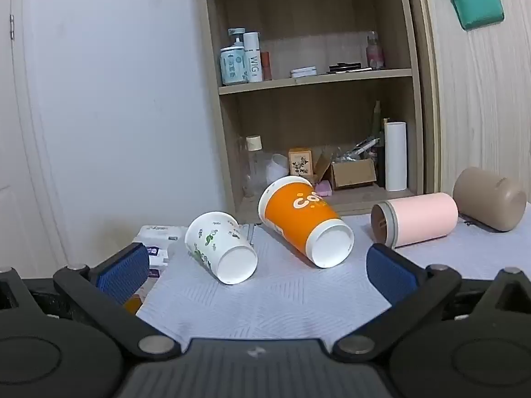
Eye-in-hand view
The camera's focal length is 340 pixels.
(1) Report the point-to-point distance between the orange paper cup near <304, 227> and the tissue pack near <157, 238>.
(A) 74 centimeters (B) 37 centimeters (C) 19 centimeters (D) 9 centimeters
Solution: (A) 74 centimeters
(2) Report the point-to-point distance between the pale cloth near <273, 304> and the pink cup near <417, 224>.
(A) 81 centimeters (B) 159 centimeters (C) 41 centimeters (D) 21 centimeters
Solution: (D) 21 centimeters
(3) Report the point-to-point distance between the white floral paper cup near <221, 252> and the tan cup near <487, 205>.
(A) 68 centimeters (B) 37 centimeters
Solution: (B) 37 centimeters
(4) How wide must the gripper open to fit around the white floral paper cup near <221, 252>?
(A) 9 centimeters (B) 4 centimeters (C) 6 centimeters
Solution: (C) 6 centimeters
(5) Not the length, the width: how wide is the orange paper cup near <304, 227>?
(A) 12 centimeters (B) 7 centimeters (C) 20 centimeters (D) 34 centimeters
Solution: (B) 7 centimeters
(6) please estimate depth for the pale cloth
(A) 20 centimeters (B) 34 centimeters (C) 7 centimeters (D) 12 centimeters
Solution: (B) 34 centimeters
